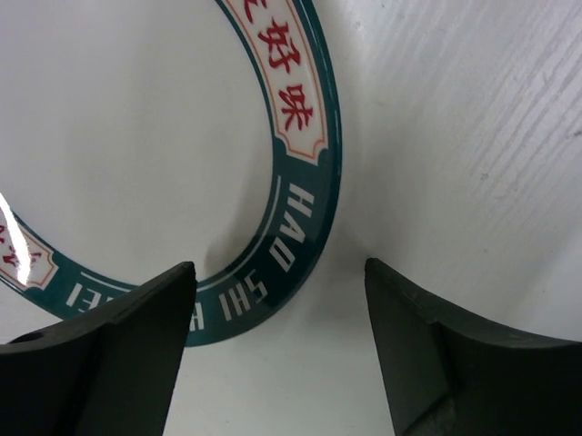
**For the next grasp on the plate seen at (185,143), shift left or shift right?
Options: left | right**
left

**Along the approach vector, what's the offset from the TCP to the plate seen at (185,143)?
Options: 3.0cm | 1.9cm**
3.0cm

